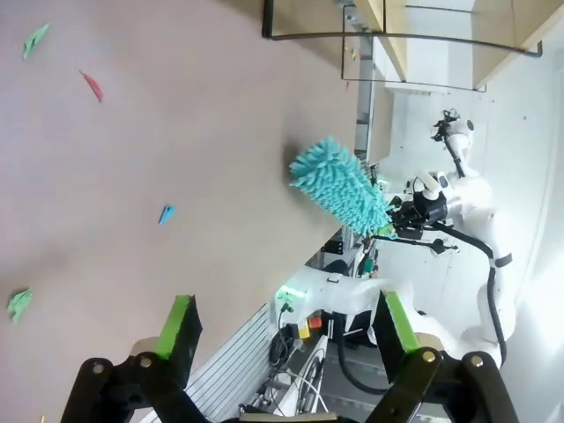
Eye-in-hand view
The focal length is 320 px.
Seen from the camera, of point (107, 366) and point (146, 128) the further one is point (146, 128).
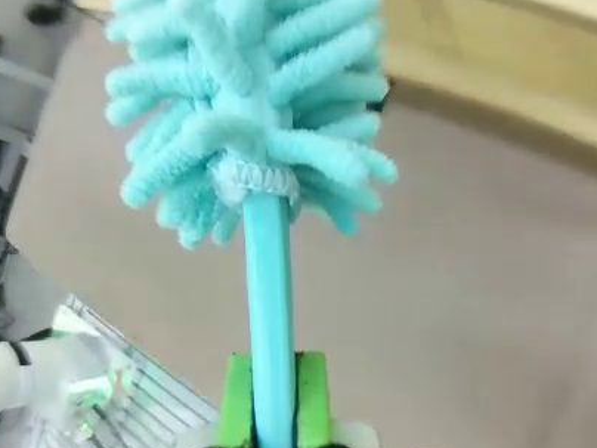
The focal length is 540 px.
Seen from the camera, of point (405, 6) and point (116, 388) the further one is point (116, 388).
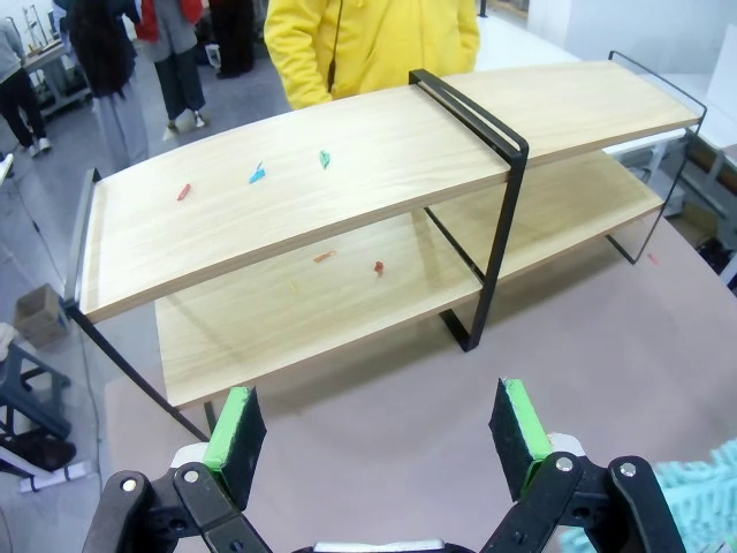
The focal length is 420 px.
Seen from the camera, of point (45, 214) and point (249, 384) the further one is point (45, 214).
